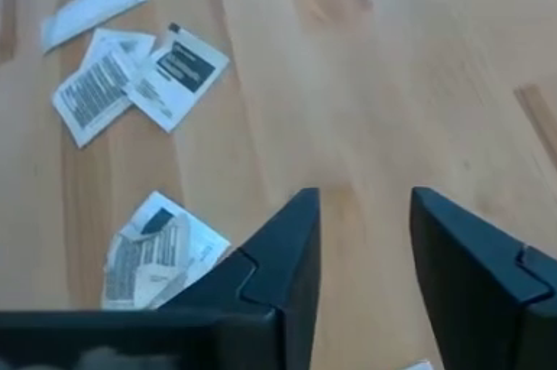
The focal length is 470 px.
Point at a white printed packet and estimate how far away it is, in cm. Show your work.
Location: (183, 68)
Opposite edges: (146, 112), (202, 40)
Size in the image = √((202 - 146)² + (112 - 40)²) = 91 px
Physical size ≈ 5.5 cm
Depth = focal length · physical size / size in the image = 470 · 5.5 / 91 = 28.4 cm
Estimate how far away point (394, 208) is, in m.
0.218
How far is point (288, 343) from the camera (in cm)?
6.4
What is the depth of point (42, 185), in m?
0.284
